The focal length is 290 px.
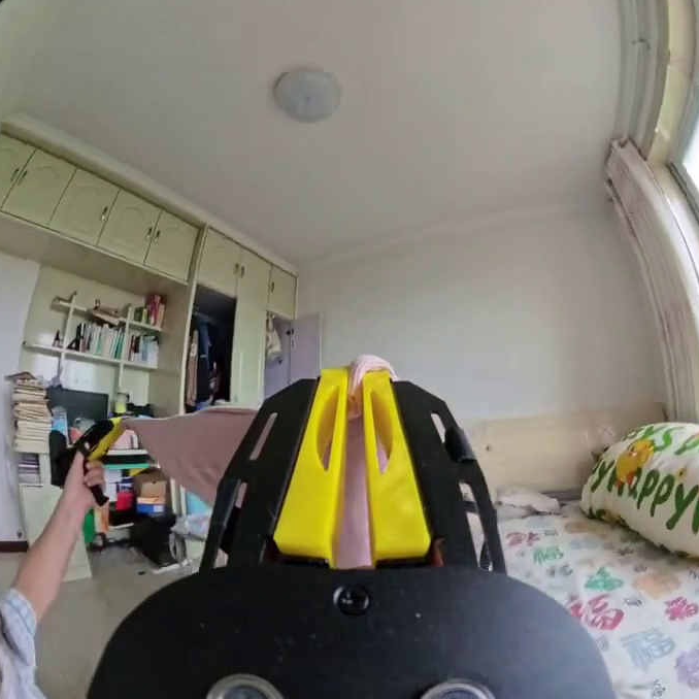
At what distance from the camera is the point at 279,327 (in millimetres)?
3602

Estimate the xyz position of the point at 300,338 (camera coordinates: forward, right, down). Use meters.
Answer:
(3.537, -0.604, -0.136)

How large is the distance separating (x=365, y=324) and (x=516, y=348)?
1.560 m

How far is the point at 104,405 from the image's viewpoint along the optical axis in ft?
6.318

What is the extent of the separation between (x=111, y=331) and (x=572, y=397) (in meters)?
4.042

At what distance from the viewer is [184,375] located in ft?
7.527

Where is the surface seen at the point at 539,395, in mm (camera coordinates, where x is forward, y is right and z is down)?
(2088, 1590, 359)

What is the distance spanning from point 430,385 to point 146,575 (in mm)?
2936

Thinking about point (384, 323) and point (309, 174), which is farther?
point (384, 323)

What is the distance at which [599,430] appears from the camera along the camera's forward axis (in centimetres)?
173.9

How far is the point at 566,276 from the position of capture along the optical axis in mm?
2185

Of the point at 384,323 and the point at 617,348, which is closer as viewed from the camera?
the point at 617,348

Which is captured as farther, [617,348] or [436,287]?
[436,287]

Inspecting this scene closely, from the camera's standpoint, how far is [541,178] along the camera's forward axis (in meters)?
2.007

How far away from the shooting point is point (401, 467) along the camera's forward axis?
74 mm

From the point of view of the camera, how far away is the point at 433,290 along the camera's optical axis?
284.0cm

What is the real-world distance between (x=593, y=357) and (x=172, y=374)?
3685 millimetres

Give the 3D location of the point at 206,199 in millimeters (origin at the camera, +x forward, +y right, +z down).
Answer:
(2420, -1374, -1461)

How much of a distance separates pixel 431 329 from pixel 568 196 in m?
1.970

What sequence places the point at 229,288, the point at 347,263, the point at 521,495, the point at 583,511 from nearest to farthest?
the point at 583,511 → the point at 521,495 → the point at 229,288 → the point at 347,263

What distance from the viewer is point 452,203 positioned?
2.548 metres

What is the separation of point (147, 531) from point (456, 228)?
4.103m

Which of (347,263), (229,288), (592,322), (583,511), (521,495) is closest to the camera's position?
(583,511)
